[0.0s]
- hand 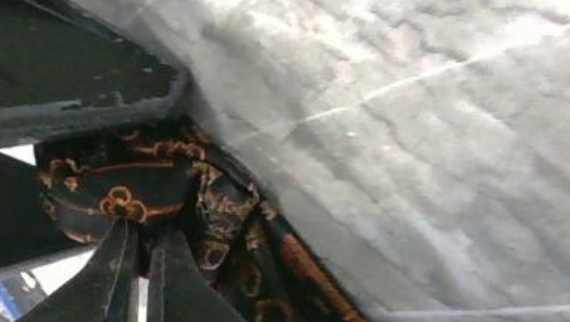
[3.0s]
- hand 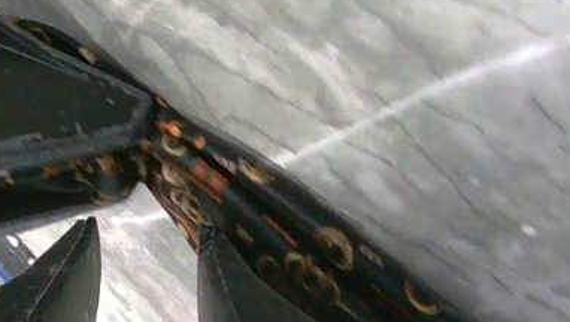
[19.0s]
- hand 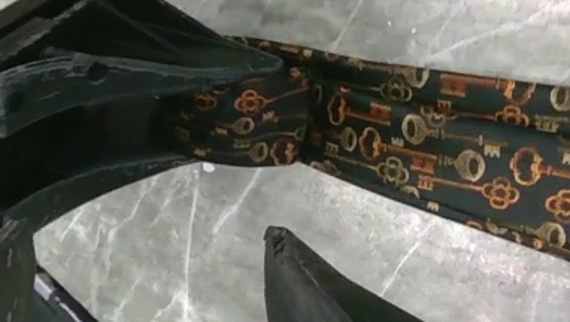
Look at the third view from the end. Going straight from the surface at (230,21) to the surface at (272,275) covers 5.2 cm.
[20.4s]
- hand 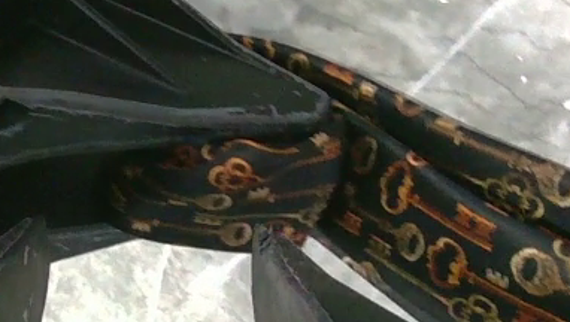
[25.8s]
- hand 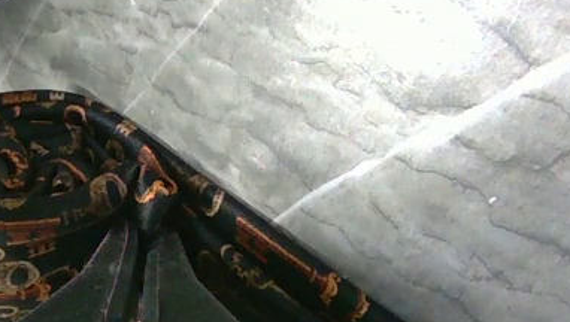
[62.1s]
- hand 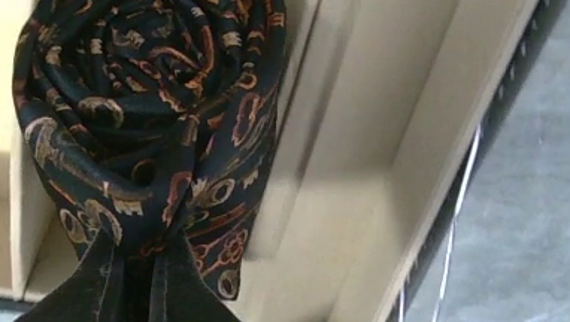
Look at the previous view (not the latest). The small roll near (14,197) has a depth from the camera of 13.1 cm.
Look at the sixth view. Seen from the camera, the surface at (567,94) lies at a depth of 22.3 cm.
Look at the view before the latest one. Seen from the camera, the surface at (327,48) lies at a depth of 10.8 cm.
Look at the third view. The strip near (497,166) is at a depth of 22.4 cm.
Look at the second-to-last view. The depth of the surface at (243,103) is 12.4 cm.
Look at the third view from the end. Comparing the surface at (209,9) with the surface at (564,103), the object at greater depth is the surface at (209,9).
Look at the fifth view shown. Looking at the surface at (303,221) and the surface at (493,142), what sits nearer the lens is the surface at (493,142).
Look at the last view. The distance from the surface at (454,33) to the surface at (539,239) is 13.2 cm.
